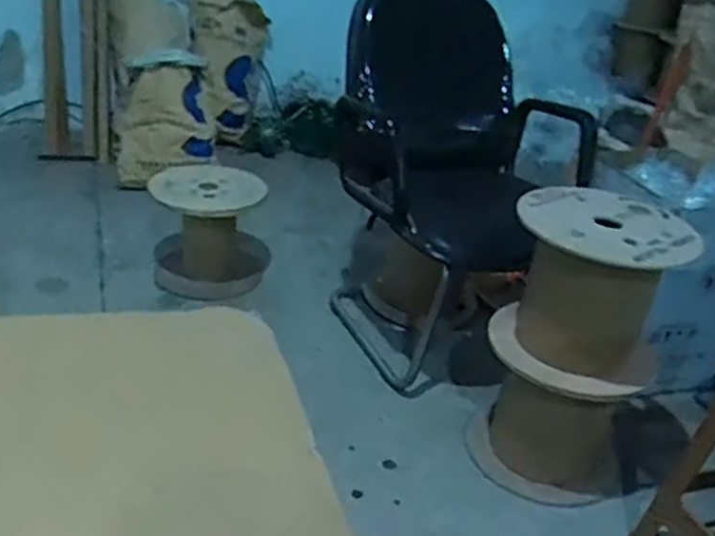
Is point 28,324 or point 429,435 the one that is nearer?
point 28,324

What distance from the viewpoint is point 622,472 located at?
1803mm

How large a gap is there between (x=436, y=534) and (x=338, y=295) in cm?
93.4

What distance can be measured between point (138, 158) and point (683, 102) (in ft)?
6.203

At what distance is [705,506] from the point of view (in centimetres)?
170.0

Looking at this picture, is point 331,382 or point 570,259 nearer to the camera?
point 570,259

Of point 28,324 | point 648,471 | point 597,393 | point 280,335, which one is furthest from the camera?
point 280,335

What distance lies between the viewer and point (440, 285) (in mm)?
1769

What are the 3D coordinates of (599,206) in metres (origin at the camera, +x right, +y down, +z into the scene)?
(0.502, -0.127, 1.534)

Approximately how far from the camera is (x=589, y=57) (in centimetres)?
256.5

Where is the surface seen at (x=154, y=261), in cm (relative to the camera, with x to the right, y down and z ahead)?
(-63.9, -1.9, 227.9)

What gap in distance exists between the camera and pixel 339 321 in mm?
2202

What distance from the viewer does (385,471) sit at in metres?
1.679

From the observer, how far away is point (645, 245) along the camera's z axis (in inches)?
54.15

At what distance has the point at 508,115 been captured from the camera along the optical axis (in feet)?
6.163

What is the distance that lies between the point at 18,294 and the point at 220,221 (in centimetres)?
70.8

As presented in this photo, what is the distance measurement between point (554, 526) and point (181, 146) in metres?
1.897

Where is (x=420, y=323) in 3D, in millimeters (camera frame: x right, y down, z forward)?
(179, 158, 2086)

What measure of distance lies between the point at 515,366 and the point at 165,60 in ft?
5.978

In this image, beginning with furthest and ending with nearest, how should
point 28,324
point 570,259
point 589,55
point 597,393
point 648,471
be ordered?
point 589,55 > point 648,471 > point 597,393 > point 570,259 > point 28,324

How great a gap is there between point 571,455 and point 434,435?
0.335 meters

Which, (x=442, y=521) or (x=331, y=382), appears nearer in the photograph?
(x=442, y=521)

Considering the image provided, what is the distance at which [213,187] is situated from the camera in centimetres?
216.8
